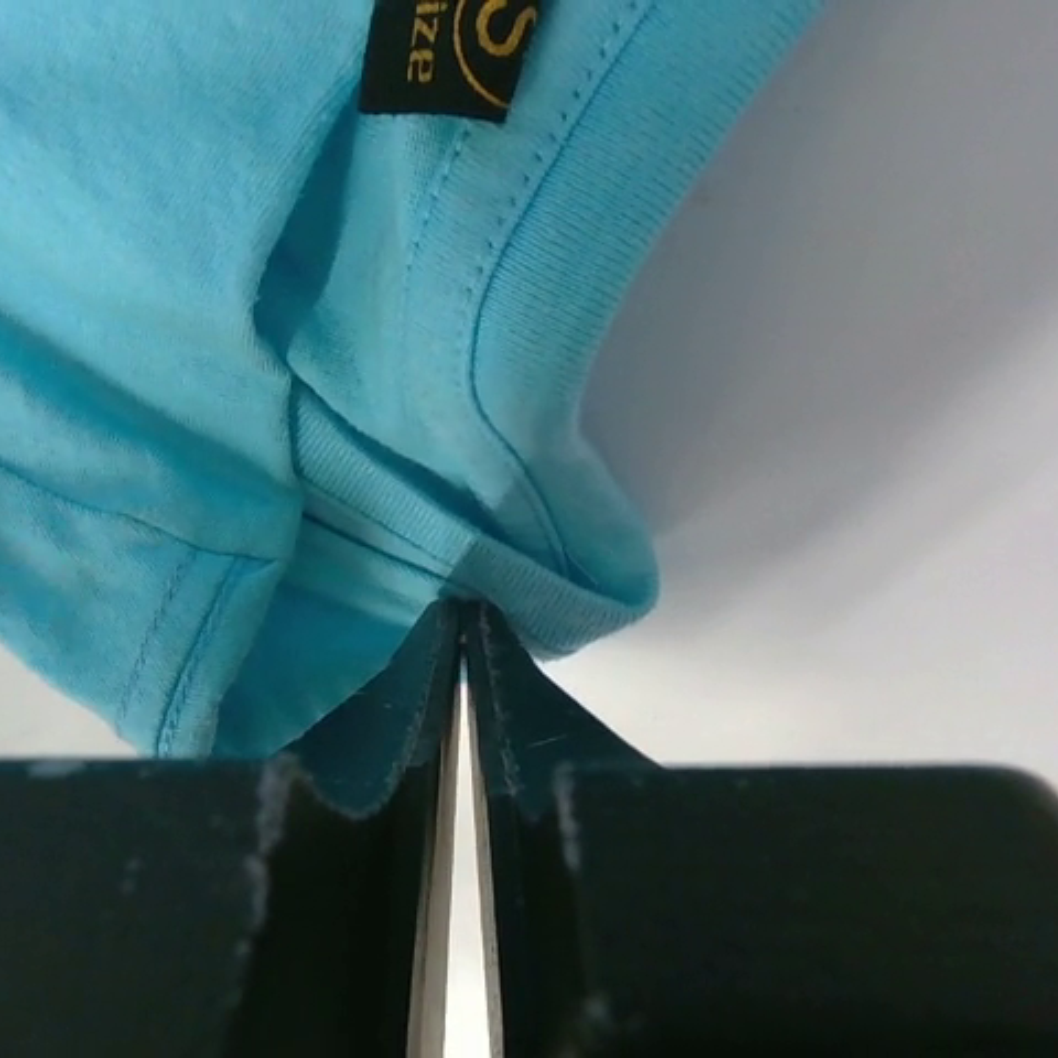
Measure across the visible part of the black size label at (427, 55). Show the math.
Physical size ≈ 1.8 cm
Endpoints: (367, 51), (523, 62)
Apparent size = sqrt((523 - 367)^2 + (62 - 51)^2) = 156 px
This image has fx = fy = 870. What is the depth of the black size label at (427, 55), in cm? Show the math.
Depth = focal length * physical size / apparent size = 870 * 1.8 / 156 = 10.0 cm
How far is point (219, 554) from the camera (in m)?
0.152
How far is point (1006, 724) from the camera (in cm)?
14.8
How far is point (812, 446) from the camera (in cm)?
11.8
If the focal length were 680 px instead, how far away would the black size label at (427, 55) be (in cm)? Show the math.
Depth = focal length * physical size / apparent size = 680 * 1.8 / 156 = 7.8 cm
